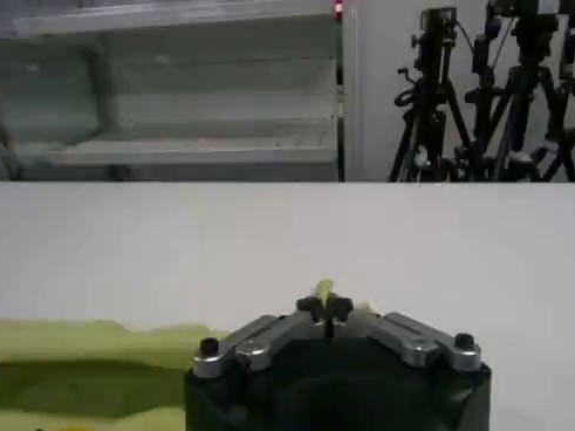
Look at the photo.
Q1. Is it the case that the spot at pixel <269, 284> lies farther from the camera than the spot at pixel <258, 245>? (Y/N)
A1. N

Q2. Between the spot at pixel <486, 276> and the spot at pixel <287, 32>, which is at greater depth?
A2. spot at pixel <287, 32>

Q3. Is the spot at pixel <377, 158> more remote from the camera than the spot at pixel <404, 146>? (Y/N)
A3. Y

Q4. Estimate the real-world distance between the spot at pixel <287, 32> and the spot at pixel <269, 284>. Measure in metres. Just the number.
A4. 1.146

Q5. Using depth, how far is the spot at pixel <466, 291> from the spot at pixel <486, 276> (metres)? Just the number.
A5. 0.033

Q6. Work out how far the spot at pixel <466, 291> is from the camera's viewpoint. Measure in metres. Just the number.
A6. 0.332

